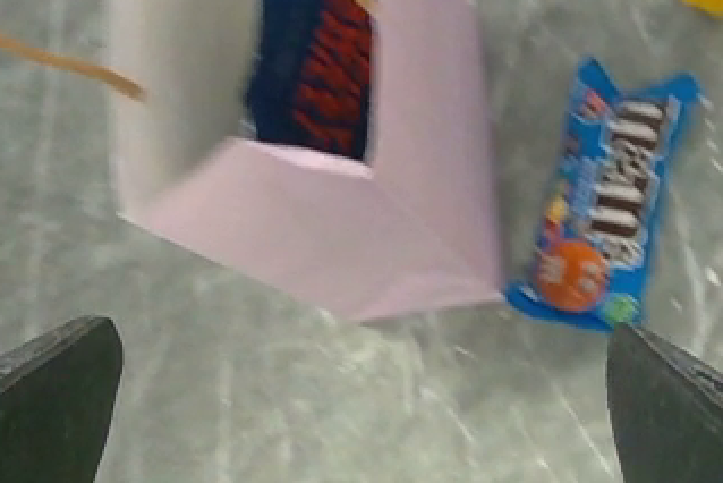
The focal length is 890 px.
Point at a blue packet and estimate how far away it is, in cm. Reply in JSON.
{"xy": [585, 280], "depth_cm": 39.2}
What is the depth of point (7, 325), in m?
0.51
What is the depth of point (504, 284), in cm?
42.0
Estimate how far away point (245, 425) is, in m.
0.45
